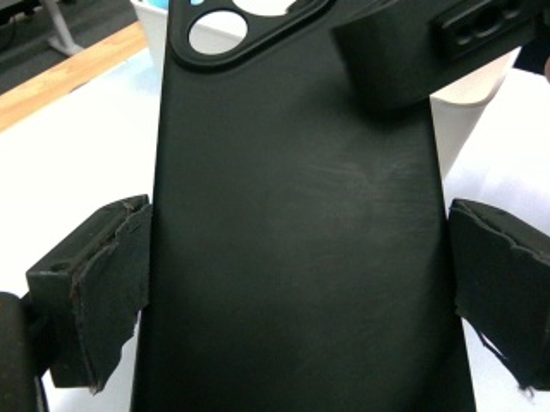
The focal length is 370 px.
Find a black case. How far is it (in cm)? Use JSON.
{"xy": [301, 321], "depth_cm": 8.0}
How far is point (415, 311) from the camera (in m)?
0.081
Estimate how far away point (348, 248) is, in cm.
8.4
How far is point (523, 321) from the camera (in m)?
0.065
